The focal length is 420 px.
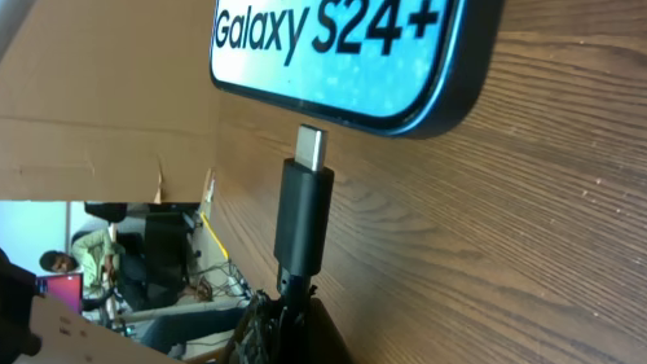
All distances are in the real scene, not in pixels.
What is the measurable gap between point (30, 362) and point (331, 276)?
0.331m

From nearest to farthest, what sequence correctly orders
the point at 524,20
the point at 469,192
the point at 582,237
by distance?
the point at 582,237, the point at 524,20, the point at 469,192

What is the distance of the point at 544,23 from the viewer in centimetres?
29.2

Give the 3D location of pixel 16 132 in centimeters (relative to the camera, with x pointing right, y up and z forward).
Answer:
(-52.8, 8.4, 68.2)

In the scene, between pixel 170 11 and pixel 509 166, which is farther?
pixel 170 11

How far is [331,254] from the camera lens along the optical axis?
1.670 ft

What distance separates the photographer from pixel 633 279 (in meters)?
0.251

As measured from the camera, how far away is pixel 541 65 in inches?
11.56

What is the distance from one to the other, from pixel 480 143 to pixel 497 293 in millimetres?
114

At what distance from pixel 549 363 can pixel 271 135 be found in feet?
1.553

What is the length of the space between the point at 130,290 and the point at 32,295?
2.868 metres

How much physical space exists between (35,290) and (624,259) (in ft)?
1.188

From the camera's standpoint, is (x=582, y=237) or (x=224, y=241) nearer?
(x=582, y=237)

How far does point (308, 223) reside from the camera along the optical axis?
82 millimetres

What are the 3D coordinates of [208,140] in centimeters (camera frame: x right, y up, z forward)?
(-24.2, 8.7, 86.9)

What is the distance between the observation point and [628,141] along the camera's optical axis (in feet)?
0.825

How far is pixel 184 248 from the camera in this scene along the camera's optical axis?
11.450ft

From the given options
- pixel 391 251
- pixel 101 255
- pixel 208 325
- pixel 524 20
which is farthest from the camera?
pixel 101 255

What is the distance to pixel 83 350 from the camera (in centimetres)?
25.7

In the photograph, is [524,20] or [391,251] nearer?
[524,20]

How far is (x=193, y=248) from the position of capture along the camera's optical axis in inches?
137.10

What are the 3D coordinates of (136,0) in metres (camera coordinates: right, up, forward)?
(-0.335, 0.324, 0.715)

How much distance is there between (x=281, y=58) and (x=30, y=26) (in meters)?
0.764
